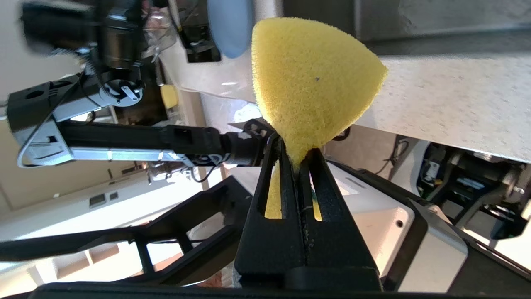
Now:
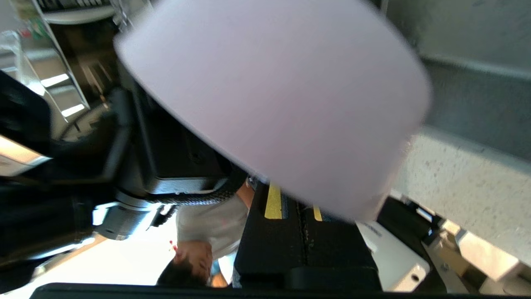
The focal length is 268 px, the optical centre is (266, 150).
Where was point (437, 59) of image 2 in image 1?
[404, 36]
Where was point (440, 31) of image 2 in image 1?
[403, 14]
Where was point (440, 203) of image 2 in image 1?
[400, 120]
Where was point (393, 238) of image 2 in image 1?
[377, 191]
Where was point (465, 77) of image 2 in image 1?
[425, 39]
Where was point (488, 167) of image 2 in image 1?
[424, 65]
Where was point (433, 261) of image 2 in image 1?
[418, 209]
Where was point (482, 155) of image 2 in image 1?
[418, 57]
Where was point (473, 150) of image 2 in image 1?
[412, 56]
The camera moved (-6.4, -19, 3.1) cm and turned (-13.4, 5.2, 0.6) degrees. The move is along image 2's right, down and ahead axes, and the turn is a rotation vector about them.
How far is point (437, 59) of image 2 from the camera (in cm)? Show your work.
In image 1: (404, 36)
Lens distortion: small
Without the rotation = (404, 36) rotated by (13.4, -5.2, -0.6) degrees = (389, -42)
Parallax in y = -42 - 59 = -101 px
Pixels from centre = -42 - 150 = -192 px
Depth = (focal length * move down - pixels from centre * move ahead) / parallax = (268 * (-19) - (-192) * 3.1) / (-101) = (-5092 - (-595.2)) / (-101) = -4496.8 / (-101) = 44.5 cm
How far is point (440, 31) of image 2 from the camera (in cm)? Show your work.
In image 1: (403, 14)
Lens distortion: small
Without the rotation = (403, 14) rotated by (13.4, -5.2, -0.6) degrees = (391, -70)
Parallax in y = -70 - 31 = -101 px
Pixels from centre = -70 - 150 = -220 px
Depth = (focal length * move down - pixels from centre * move ahead) / parallax = (268 * (-19) - (-220) * 3.1) / (-101) = (-5092 - (-682)) / (-101) = -4410 / (-101) = 43.7 cm
